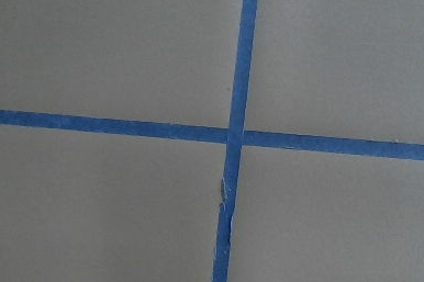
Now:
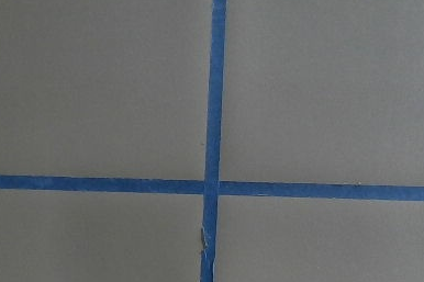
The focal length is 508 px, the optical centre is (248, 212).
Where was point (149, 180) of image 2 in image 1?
[170, 125]
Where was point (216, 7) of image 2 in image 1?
out of view
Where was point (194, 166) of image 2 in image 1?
[219, 112]
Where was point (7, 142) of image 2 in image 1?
[25, 77]
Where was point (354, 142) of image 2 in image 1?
[393, 95]
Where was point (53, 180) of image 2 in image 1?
[70, 119]
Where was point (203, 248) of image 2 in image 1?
[222, 200]
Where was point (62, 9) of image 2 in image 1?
out of view
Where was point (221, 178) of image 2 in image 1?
[246, 127]
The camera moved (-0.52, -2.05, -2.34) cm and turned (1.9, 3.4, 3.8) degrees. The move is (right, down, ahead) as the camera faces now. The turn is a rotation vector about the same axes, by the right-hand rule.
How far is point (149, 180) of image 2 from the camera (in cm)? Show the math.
Same point in image 1: (170, 125)
Lens distortion: small
Without the rotation = (170, 125) rotated by (-1.9, -3.4, -3.8) degrees = (134, 148)
Shift in y = 148 - 180 = -32 px
Pixels from centre = 148 - 212 = -64 px
Depth = (focal length × move down - pixels from centre × move ahead) / shift = (508 × (-2.05) - (-64) × (-2.34)) / (-32) = (-1041.4 - 149.76) / (-32) = -1191.16 / (-32) = 37.2 cm
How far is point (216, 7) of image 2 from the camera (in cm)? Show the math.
Same point in image 1: out of view, so can't triangulate
Depth by eye ≈ 36.7 cm
